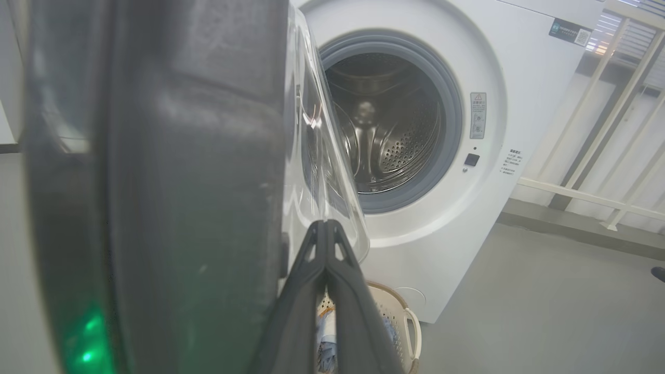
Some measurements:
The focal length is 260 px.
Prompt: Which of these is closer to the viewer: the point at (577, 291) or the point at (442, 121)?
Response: the point at (442, 121)

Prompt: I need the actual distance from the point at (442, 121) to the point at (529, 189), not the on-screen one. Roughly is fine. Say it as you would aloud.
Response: one hundred thirty-seven centimetres

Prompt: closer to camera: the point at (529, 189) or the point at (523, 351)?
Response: the point at (523, 351)

